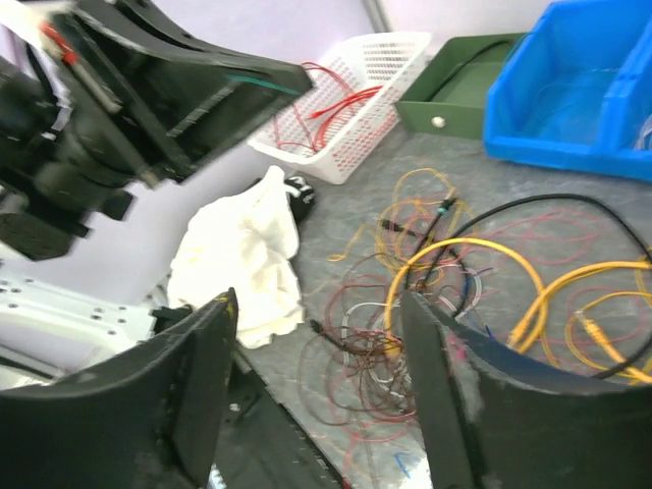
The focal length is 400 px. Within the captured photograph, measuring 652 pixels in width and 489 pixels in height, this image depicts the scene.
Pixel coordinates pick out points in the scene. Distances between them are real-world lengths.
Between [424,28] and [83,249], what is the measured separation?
825 mm

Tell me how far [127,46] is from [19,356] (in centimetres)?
76.1

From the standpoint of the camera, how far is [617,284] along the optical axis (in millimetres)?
427

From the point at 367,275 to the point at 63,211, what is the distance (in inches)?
16.07

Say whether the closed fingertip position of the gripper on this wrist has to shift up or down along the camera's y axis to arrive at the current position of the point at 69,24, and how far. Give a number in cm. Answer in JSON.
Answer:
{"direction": "up", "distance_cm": 13.0}

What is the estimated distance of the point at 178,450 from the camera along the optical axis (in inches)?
3.38

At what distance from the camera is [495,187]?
1.900 feet

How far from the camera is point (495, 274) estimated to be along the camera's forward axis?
502mm

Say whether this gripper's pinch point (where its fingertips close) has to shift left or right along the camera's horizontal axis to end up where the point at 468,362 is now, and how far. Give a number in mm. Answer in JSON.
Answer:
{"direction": "right", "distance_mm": 32}

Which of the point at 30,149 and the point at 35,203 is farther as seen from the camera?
the point at 35,203

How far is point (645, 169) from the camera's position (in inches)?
17.64

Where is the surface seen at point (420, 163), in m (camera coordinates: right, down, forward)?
(0.166, -0.141, 0.685)

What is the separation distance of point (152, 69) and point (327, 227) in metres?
0.510

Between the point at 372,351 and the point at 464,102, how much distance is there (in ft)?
1.602

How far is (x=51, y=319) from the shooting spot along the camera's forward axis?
0.473 metres

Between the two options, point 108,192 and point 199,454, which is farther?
point 108,192

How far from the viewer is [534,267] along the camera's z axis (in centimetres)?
48.3

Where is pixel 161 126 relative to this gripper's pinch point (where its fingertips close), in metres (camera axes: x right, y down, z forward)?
(-0.085, -0.084, 0.064)

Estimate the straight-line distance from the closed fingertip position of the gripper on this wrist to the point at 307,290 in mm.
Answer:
494

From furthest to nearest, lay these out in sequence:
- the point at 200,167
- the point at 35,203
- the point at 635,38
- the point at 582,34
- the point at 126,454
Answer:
the point at 582,34 > the point at 635,38 > the point at 35,203 > the point at 200,167 > the point at 126,454

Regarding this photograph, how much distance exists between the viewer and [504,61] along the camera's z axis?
0.725 m

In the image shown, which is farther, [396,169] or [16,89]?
[396,169]

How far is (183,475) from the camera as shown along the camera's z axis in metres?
0.089

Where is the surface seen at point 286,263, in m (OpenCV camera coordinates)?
(-0.060, 0.029, 0.647)

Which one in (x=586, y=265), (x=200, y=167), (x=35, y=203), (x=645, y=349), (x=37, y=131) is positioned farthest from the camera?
(x=586, y=265)

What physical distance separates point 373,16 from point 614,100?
62.1 centimetres

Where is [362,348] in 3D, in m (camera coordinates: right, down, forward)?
(0.051, 0.137, 0.528)
